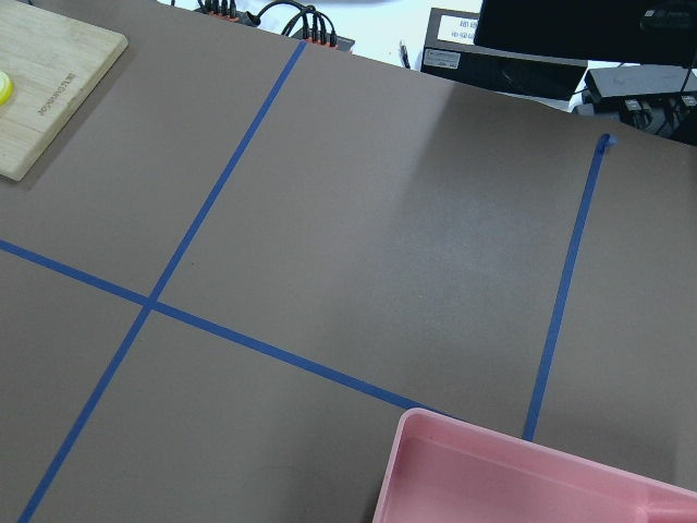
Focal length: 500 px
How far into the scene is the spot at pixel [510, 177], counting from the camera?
The spot at pixel [510, 177] sits about 58.1 cm away.
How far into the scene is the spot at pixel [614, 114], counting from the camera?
The spot at pixel [614, 114] sits about 68.3 cm away.
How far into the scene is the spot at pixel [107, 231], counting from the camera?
The spot at pixel [107, 231] sits about 57.0 cm away.
